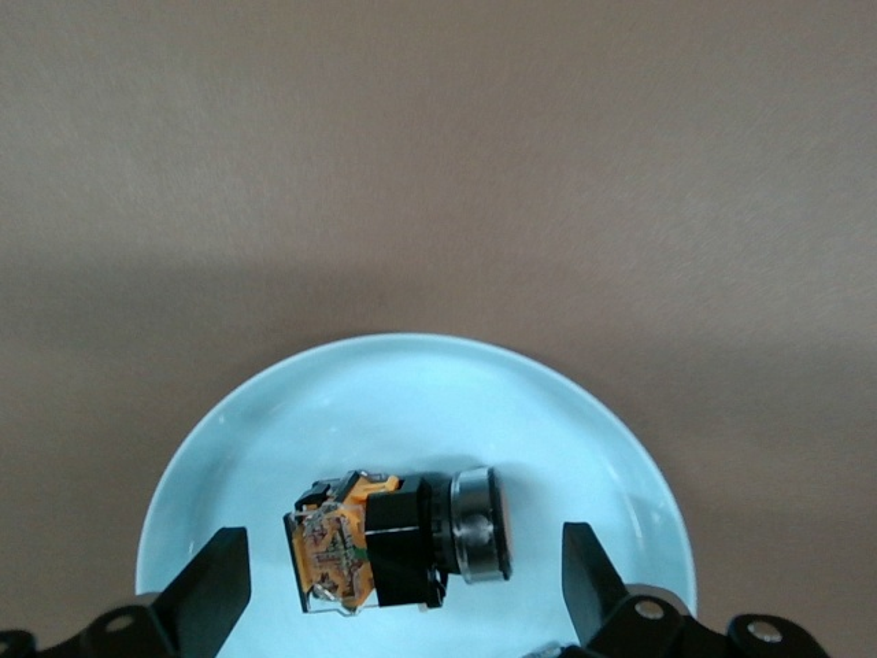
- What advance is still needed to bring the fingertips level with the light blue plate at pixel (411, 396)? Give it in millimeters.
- 20 millimeters
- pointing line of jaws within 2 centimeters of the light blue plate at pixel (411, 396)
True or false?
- False
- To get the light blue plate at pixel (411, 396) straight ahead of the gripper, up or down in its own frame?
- Up
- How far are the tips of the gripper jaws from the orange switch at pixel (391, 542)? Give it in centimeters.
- 0.8 centimeters
